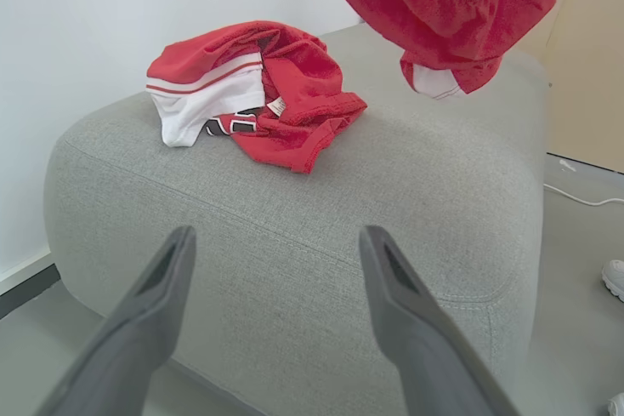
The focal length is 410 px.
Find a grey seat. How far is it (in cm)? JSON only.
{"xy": [326, 240], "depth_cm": 36.1}
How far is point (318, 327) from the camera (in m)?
0.358
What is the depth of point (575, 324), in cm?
76.2
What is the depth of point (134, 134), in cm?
45.8
